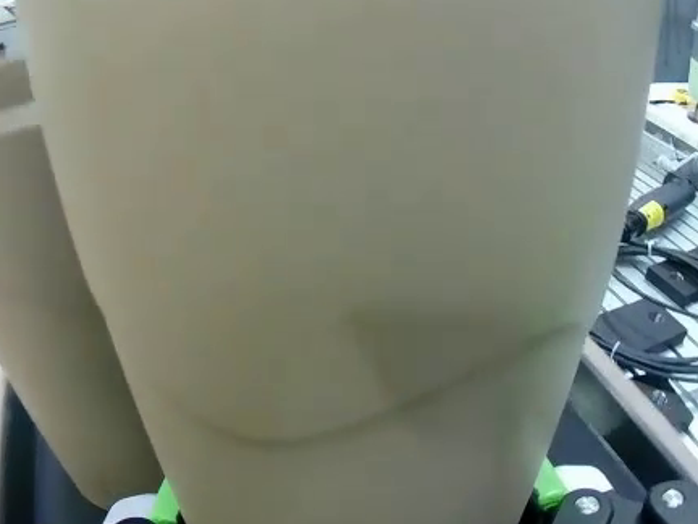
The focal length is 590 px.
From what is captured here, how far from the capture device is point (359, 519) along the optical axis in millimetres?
74

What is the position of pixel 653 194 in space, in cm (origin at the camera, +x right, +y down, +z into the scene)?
(38.3, -8.3, 66.4)

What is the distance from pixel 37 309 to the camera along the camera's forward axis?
0.13m

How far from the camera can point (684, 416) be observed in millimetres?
410

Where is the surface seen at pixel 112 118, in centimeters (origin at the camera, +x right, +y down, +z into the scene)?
(-2.1, -1.3, 4.9)

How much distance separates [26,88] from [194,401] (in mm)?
149

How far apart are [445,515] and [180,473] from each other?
0.129 feet

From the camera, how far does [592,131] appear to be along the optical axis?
5.3 cm

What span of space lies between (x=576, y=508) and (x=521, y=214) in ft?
0.21

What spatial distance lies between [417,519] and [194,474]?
0.105 ft

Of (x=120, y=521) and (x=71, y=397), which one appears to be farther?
(x=71, y=397)

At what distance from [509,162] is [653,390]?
1.532ft

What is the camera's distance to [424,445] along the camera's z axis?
0.223ft

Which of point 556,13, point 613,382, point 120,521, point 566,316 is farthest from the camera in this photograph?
point 613,382

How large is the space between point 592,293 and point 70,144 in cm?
6.2

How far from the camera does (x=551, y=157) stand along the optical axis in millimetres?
52

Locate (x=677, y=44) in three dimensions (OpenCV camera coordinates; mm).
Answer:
(1840, -1189, 2737)

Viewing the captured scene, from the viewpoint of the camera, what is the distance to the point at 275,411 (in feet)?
0.21

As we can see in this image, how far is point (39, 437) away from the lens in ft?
0.75

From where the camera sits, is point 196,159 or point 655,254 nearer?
point 196,159

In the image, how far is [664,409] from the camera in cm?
41.6

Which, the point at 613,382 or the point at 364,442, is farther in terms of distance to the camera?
the point at 613,382

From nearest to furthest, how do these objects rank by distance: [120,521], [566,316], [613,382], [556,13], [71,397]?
1. [556,13]
2. [566,316]
3. [120,521]
4. [71,397]
5. [613,382]
